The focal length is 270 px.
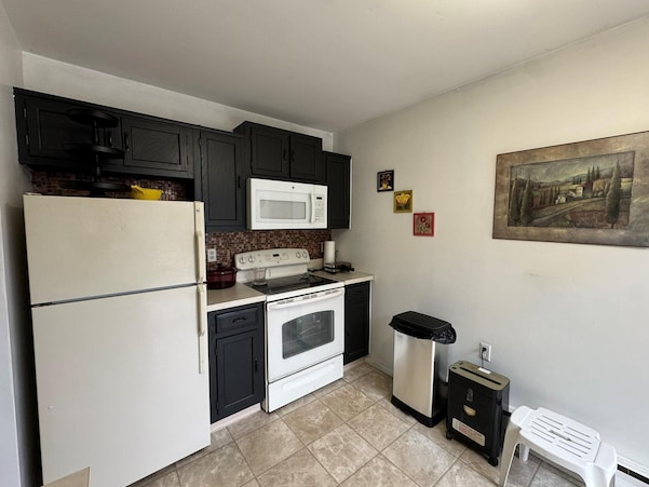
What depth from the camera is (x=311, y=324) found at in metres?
2.36

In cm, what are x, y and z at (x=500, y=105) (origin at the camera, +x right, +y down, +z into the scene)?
(121, -95, 177)

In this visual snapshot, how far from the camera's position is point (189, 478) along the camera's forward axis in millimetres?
1615

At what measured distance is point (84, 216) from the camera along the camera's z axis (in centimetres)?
134

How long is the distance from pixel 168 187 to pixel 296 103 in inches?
50.5

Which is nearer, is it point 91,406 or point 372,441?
point 91,406

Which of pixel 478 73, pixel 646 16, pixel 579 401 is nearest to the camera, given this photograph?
pixel 646 16

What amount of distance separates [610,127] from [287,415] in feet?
9.12

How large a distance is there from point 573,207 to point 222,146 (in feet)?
7.88

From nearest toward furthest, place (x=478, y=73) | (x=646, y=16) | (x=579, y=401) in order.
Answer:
(x=646, y=16) < (x=579, y=401) < (x=478, y=73)

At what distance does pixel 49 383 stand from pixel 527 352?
2.69 metres

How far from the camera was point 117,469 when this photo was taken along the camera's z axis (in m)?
1.49

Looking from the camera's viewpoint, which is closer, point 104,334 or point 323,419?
point 104,334

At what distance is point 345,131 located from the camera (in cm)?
299

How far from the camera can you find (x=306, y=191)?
2.55m

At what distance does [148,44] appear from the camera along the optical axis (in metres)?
1.57

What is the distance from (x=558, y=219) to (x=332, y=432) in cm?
205

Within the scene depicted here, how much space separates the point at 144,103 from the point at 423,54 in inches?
79.8

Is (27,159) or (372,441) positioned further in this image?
(372,441)

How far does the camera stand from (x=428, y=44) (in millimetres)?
1516

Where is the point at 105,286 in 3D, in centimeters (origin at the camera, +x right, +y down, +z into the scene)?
(-112, 22, 140)

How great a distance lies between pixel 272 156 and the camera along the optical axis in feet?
7.71

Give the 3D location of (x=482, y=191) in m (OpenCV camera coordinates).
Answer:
(1.15, -0.38, 1.89)
